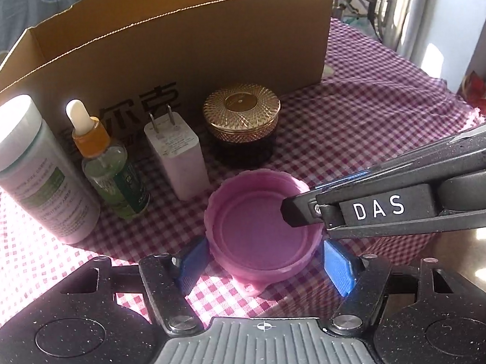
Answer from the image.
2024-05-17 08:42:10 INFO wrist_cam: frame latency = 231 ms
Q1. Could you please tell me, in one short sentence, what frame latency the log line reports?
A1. The log line reports a frame latency of 231 ms.

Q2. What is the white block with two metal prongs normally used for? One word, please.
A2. Charging

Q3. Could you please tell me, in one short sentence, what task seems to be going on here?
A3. A gripper seems to be reaching for or handling a round pink object on a table.

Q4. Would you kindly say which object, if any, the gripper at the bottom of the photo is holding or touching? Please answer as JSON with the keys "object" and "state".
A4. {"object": "round pink dish-like item with a scalloped edge", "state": "between the gripper's fingers, apparently touching or about to be gripped"}

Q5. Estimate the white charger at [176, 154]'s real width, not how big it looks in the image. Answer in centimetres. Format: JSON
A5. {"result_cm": 2.7}

